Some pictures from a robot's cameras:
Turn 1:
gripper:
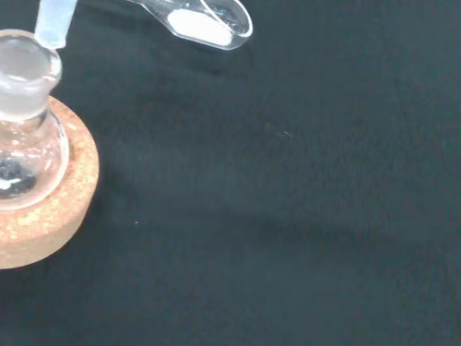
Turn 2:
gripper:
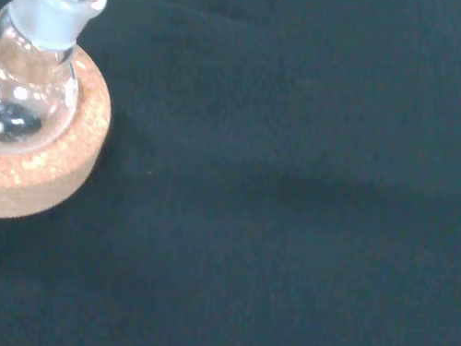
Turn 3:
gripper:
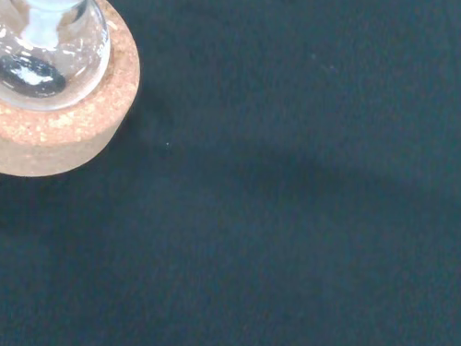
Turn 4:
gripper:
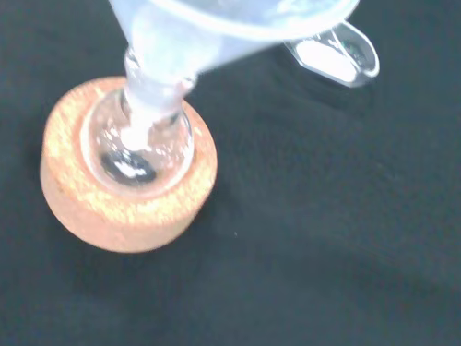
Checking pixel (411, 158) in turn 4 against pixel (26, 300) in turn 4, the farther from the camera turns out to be pixel (411, 158) in turn 4.
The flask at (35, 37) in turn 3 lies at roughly 18.6 centimeters from the camera.
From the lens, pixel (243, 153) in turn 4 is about 31.4 centimeters away.
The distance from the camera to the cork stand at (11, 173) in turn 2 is 19.8 centimeters.
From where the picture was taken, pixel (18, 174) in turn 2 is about 19.9 centimeters away.
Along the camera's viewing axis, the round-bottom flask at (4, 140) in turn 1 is 21.3 centimeters out.
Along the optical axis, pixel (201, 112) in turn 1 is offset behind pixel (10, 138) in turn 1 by 11.6 centimeters.
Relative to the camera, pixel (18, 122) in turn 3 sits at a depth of 18.8 centimeters.
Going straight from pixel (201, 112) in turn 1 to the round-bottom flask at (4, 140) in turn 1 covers 13.7 centimeters.
